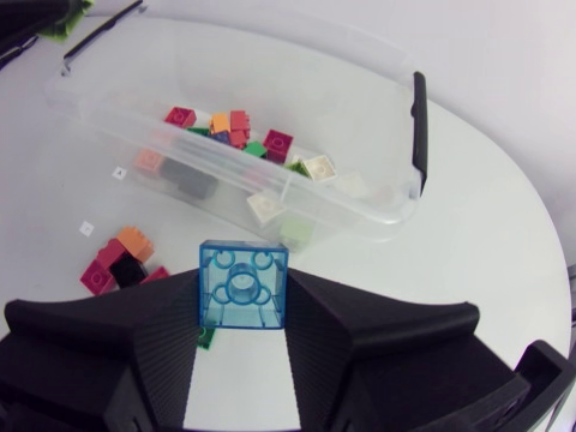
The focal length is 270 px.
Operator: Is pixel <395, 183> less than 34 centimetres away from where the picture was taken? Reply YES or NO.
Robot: YES
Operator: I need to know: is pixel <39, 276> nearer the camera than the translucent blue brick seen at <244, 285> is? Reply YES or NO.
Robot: NO
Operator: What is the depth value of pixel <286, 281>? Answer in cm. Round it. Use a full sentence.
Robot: From the lens, pixel <286, 281> is about 10 centimetres away.
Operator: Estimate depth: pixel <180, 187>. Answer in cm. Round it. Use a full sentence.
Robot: Relative to the camera, pixel <180, 187> sits at a depth of 25 centimetres.
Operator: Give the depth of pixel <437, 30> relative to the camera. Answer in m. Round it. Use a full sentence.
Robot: The estimated depth of pixel <437, 30> from the camera is 0.34 metres.
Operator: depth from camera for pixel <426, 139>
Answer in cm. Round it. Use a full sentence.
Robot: The distance between the lens and pixel <426, 139> is 15 centimetres.
